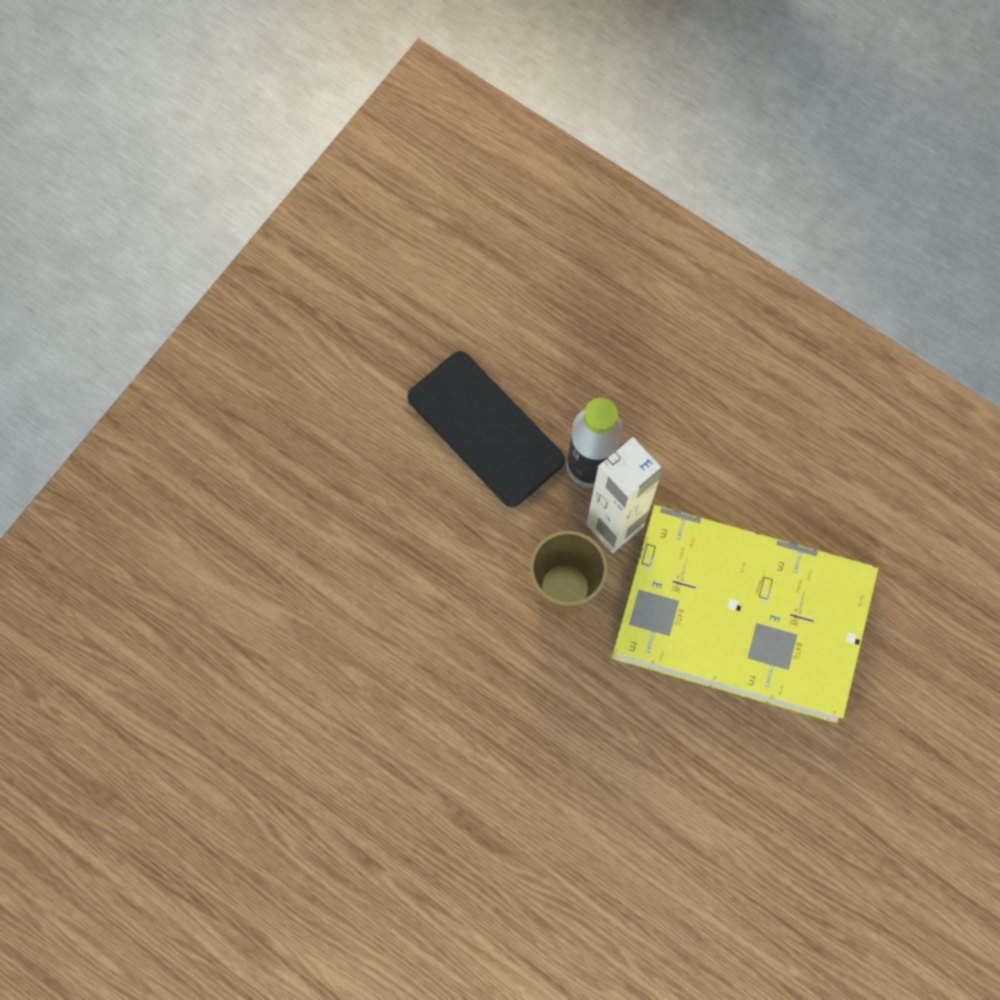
please estimate depth for the phone at (x=486, y=429)
Answer:
1.71 metres
Looking at this photo, what's the depth of the bottle at (x=593, y=440)?
Answer:
1.58 metres
i need the depth for the book at (x=746, y=614)
Answer:
1.63 metres
Check whether the distance from the camera to the cup at (x=568, y=570) exceeds 3 metres. (Y/N)
Answer:
N
Would you say the point at (x=711, y=535) sits under 1.2 metres away from the camera? (Y/N)
Answer:
N
